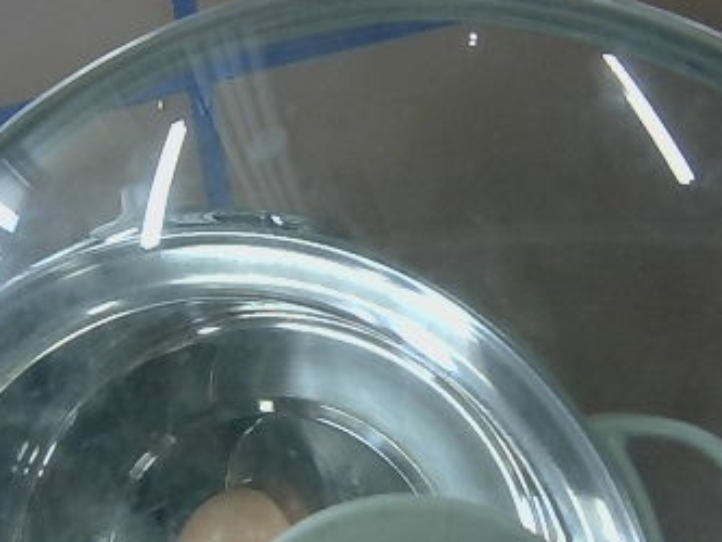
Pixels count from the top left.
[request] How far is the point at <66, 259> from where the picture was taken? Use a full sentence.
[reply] Looking through the camera, the point at <66, 259> is about 215 mm away.
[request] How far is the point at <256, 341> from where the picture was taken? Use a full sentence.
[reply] Looking through the camera, the point at <256, 341> is about 265 mm away.
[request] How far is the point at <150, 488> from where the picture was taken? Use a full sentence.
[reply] Looking through the camera, the point at <150, 488> is about 265 mm away.
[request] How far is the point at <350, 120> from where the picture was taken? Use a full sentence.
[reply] Looking through the camera, the point at <350, 120> is about 413 mm away.
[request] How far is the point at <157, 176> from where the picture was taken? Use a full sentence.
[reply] Looking through the camera, the point at <157, 176> is about 213 mm away.
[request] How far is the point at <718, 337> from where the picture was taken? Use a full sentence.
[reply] Looking through the camera, the point at <718, 337> is about 391 mm away.
